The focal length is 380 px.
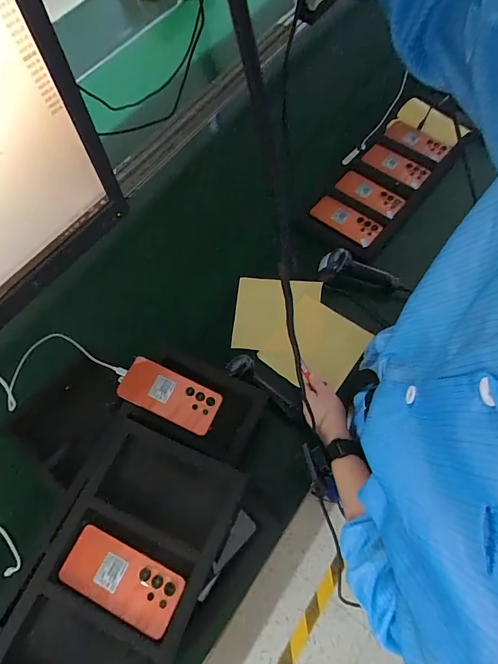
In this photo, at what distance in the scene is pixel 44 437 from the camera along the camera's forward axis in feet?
2.221

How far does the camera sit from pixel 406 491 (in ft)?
1.056

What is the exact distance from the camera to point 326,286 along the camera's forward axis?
0.853m

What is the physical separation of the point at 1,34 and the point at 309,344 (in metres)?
0.690

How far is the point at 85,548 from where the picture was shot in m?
0.556

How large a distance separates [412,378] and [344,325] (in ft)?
1.344

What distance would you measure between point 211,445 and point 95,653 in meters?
0.301

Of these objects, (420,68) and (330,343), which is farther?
(330,343)

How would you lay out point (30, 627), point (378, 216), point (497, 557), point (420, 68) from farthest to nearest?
1. point (378, 216)
2. point (30, 627)
3. point (420, 68)
4. point (497, 557)

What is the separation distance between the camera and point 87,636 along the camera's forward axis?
1.655ft

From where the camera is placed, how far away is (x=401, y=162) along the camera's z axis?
3.030 feet

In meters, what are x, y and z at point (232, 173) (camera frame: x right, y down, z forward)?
(-0.040, -0.390, 0.938)

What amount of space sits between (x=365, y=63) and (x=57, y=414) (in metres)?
0.897

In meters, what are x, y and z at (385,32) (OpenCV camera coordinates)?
(0.249, -0.546, 0.695)

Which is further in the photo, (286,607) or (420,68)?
(286,607)

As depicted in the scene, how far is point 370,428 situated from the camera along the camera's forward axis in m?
0.428

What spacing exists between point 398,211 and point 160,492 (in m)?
0.772

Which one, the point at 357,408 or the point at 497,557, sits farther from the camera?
the point at 357,408

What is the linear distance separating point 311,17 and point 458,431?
2.015ft

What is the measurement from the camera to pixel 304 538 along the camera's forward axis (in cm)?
129.4

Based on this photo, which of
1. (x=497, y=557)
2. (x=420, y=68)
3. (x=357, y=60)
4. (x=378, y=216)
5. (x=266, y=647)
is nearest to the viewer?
(x=497, y=557)

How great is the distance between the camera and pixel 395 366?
0.463 metres

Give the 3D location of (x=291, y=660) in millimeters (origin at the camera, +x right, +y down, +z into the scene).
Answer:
(130, 1015, 1179)
